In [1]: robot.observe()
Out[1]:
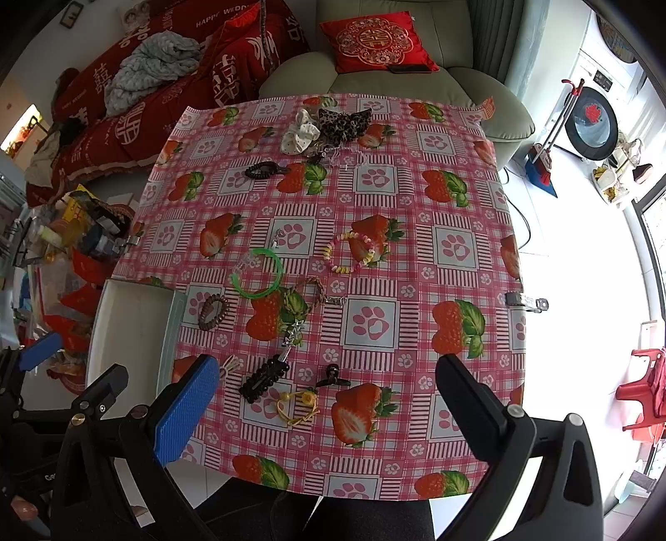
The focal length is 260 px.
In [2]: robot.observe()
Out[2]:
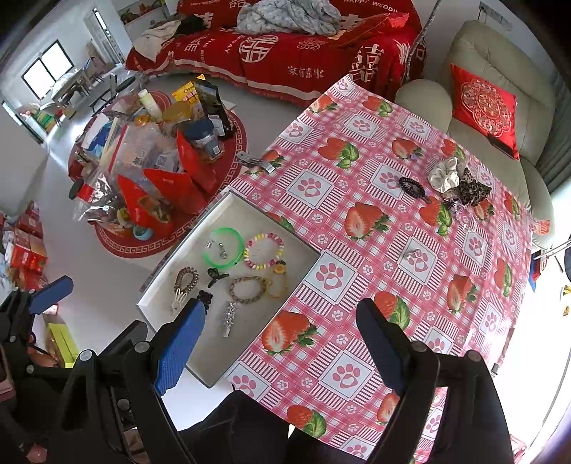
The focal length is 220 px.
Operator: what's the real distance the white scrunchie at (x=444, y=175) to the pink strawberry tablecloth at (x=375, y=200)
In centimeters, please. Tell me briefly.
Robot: About 19.5 centimeters.
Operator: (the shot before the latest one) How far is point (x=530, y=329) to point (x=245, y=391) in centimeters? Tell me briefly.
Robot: Approximately 110.6 centimeters.
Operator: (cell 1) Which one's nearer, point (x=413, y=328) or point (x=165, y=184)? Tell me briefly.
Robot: Point (x=413, y=328) is closer to the camera.
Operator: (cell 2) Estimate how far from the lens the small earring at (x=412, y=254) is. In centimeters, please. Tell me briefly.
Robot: 36.1 centimeters from the camera.
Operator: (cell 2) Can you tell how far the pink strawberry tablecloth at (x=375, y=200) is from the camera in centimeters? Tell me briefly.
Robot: Approximately 40.5 centimeters.
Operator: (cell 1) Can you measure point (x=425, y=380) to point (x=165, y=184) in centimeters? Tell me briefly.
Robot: Around 64.1 centimeters.
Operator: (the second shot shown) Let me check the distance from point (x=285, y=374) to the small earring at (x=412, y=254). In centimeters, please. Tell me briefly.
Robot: Straight line: 31.6 centimeters.
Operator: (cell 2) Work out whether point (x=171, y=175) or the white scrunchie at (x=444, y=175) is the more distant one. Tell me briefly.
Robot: Point (x=171, y=175), it's more distant.
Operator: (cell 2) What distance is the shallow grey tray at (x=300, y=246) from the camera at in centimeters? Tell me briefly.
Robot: That's 38.0 centimeters.
